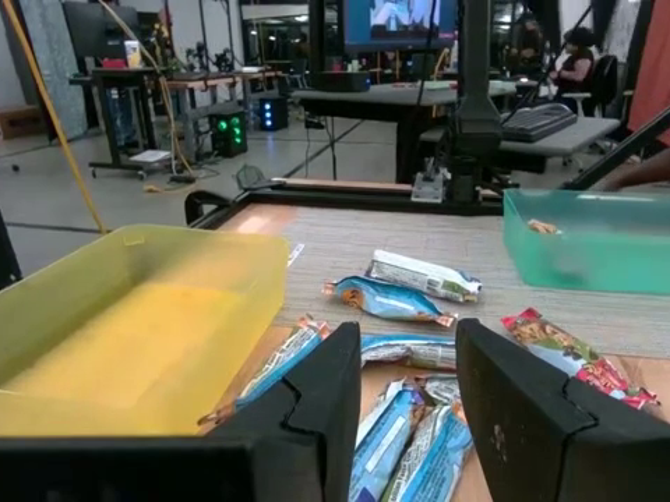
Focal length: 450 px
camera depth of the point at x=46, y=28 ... 487.0 centimetres
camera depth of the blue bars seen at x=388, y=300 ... 43.1 centimetres
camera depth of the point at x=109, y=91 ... 378.9 centimetres
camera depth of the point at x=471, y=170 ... 71.5 centimetres
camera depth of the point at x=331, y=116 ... 125.6 centimetres
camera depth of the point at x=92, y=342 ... 41.4 centimetres
